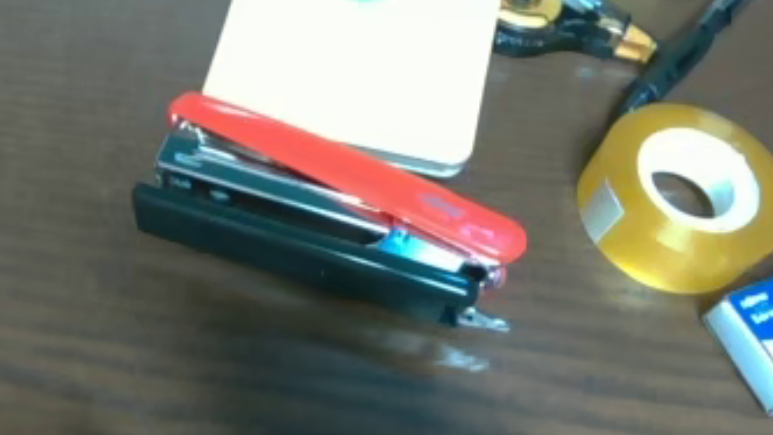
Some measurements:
Counting objects from the left edge of the photo, would the tape roll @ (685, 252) be counted before the stapler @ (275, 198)? Answer: no
Moving sideways, through which edge could the tape roll leave the frame after the shorter trip: left or right? Answer: right
